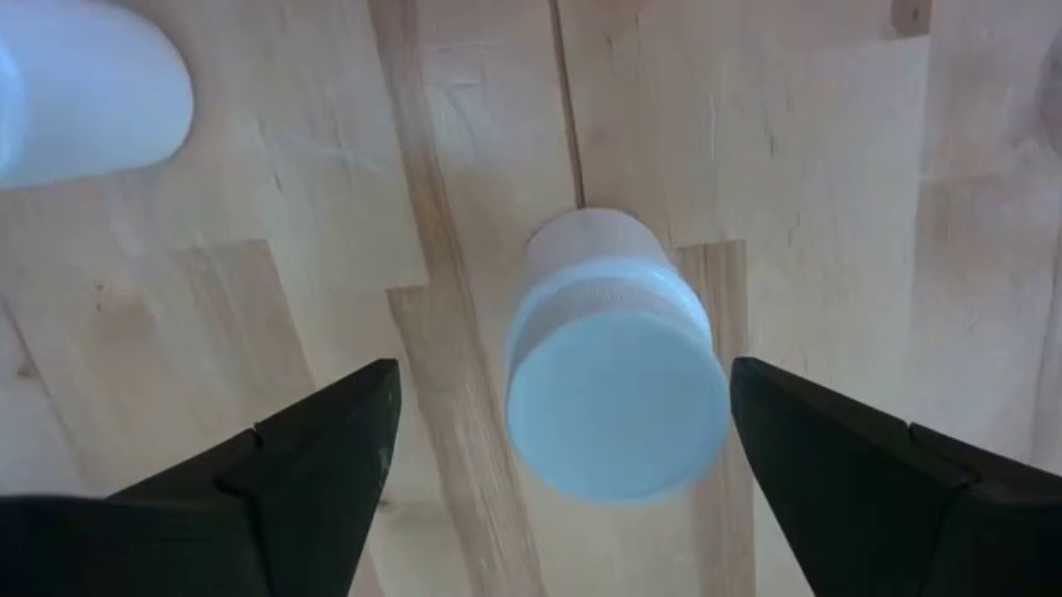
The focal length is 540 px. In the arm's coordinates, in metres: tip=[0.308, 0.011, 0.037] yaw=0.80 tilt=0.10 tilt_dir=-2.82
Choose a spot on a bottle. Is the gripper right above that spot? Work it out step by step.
Bottle: at (613, 373)
Going straight down, the gripper lands at: (580, 386)
Gap right in the picture: about 0.004 m
Gap up in the picture: about 0.014 m
Picture right, in the arm's axes = (cos(yaw), sin(yaw)) = (cos(0.80), sin(0.80)) = (0.697, 0.717)
Picture up, in the arm's axes = (-sin(yaw), cos(yaw)) = (-0.717, 0.697)
Move = gap right * picture right + gap up * picture up = 0.004 * (0.697, 0.717) + 0.014 * (-0.717, 0.697) = (-0.007, 0.013) m
Goal = tip + move = (0.308, 0.011) + (-0.007, 0.013) = (0.301, 0.024) m
Length of the move = sqrt((-0.007)^2 + 0.013^2) = 0.015 m
Lined up (within 0.02 m)? 0.015 < 0.02, so yes
